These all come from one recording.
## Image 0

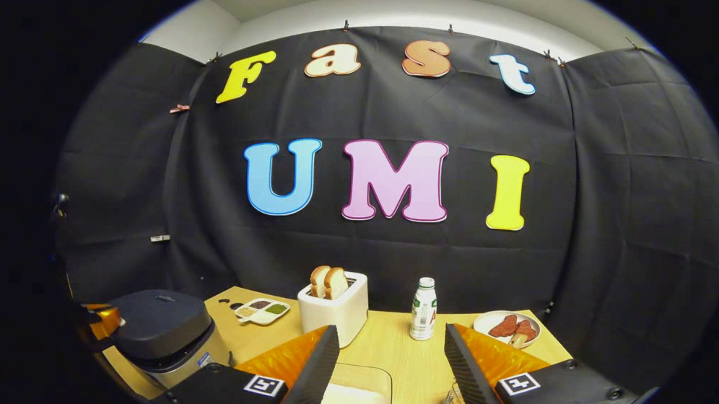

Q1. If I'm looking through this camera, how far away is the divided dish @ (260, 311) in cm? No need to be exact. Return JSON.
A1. {"answer_cm": 61}

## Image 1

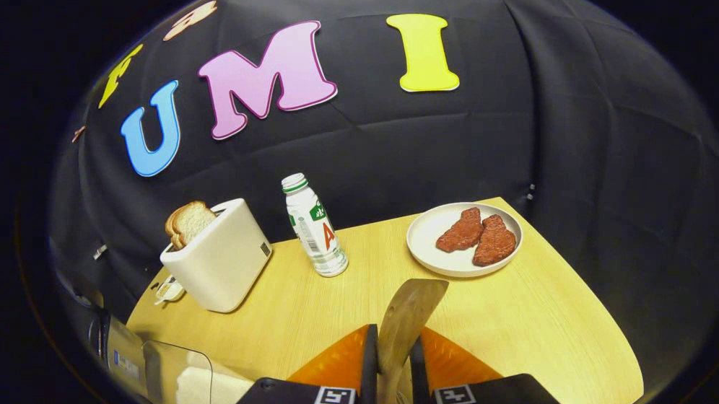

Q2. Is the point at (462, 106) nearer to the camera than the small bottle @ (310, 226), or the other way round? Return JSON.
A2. {"answer": "small bottle @ (310, 226)"}

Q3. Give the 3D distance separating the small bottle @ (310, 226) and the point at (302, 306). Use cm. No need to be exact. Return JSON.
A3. {"answer_cm": 15}

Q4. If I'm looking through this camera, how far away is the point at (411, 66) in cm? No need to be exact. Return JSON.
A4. {"answer_cm": 50}

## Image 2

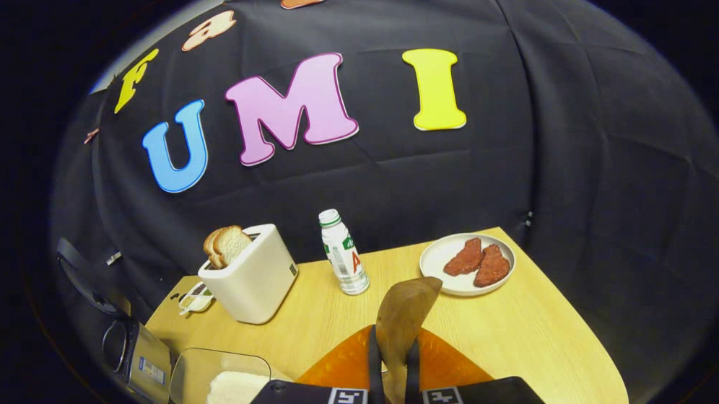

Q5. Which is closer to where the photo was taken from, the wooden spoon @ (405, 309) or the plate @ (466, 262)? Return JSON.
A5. {"answer": "wooden spoon"}

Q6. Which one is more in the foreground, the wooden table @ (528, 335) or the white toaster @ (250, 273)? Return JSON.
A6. {"answer": "wooden table"}

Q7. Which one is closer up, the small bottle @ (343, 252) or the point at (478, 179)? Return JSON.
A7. {"answer": "small bottle @ (343, 252)"}

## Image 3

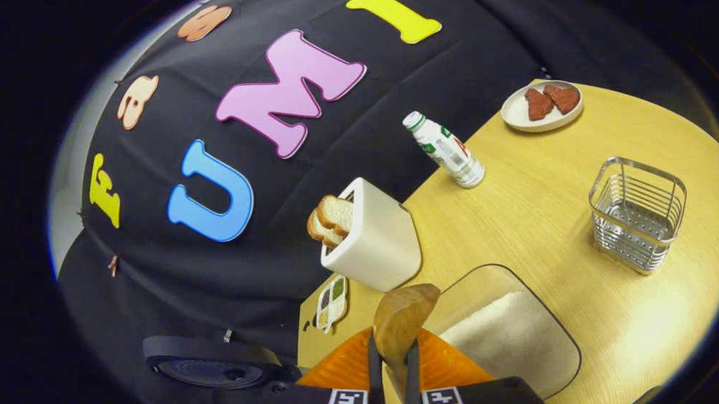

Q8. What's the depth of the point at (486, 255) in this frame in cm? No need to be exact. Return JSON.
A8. {"answer_cm": 31}

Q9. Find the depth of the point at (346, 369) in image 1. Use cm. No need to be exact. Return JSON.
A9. {"answer_cm": 8}

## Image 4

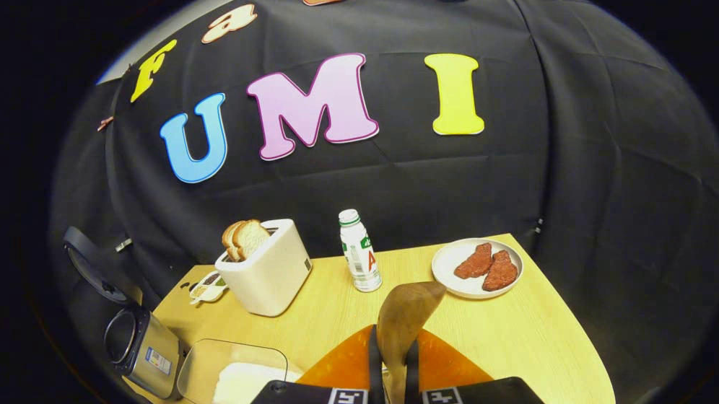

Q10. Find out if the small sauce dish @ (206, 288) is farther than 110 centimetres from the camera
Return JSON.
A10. {"answer": false}

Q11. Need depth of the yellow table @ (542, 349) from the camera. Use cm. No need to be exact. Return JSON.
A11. {"answer_cm": 20}

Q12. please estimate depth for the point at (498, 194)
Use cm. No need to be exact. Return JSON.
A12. {"answer_cm": 68}

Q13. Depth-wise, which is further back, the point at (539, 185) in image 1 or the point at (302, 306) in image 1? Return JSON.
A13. {"answer": "point at (539, 185) in image 1"}

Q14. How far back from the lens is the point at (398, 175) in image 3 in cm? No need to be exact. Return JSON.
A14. {"answer_cm": 70}

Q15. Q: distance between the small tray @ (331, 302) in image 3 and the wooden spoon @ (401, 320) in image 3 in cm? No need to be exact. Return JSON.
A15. {"answer_cm": 53}

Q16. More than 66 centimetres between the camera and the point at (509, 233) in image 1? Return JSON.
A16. {"answer": false}

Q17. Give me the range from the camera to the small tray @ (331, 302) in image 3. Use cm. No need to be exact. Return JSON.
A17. {"answer_cm": 56}

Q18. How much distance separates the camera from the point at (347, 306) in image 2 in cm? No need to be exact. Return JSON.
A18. {"answer_cm": 43}

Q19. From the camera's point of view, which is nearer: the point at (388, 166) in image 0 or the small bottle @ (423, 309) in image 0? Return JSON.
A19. {"answer": "small bottle @ (423, 309) in image 0"}

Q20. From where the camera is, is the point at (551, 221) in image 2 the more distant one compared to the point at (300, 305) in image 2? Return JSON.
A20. {"answer": true}

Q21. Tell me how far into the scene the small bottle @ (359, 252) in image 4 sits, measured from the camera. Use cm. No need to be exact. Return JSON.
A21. {"answer_cm": 45}

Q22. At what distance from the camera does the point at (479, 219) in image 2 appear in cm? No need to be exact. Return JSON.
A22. {"answer_cm": 72}

